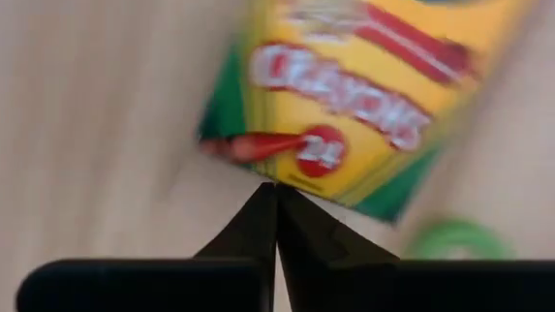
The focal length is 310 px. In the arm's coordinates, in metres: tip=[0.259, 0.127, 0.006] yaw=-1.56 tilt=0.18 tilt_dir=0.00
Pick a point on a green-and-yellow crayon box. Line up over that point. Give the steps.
Green-and-yellow crayon box: at (368, 46)
Where the gripper would land: (273, 186)
Offset right in the picture ≈ 0.030 m
Offset up in the picture ≈ 0.052 m
Picture right, in the arm's axes = (cos(yaw), sin(yaw)) = (cos(-1.56), sin(-1.56)) = (0.011, -1.000)
Picture up, in the arm's axes = (-sin(yaw), cos(yaw)) = (1.000, 0.011)
Move = offset right × picture right + offset up × picture up = 0.030 × (0.011, -1.000) + 0.052 × (1.000, 0.011) = (0.052, -0.029) m
Goal = tip + move = (0.259, 0.127) + (0.052, -0.029) = (0.311, 0.098) m
Distance to move = √(0.052² + (-0.029)²) = 0.060 m
Lined up to begin with (within 0.02 m)? 0.060 ≥ 0.02, so no
